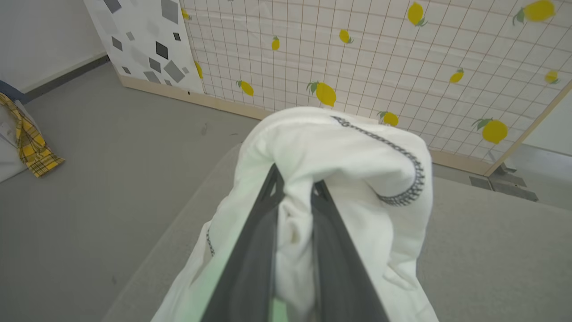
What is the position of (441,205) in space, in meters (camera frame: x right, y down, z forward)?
(0.230, 0.077, 0.313)

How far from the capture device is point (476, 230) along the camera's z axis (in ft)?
0.927

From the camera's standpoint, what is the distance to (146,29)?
88.3cm

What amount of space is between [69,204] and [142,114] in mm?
487

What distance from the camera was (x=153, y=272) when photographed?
0.841ft

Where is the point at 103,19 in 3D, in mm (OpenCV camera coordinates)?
(-778, -574, 920)

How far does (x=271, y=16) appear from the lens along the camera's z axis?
0.703 metres

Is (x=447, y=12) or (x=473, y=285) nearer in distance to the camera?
(x=473, y=285)

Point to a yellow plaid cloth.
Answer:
(28, 142)

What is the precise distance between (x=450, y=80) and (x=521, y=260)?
0.568 meters

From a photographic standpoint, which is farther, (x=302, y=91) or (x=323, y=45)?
(x=302, y=91)

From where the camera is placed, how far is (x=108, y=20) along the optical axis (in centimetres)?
91.3

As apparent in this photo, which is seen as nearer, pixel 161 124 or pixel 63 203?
pixel 63 203

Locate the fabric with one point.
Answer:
[352,166]

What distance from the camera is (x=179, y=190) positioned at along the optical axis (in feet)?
2.452

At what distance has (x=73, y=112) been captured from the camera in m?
1.035

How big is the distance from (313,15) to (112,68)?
1.348m

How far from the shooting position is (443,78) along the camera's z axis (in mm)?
653

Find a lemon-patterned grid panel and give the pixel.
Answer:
(401,67)

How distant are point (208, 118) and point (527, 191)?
1.301 m
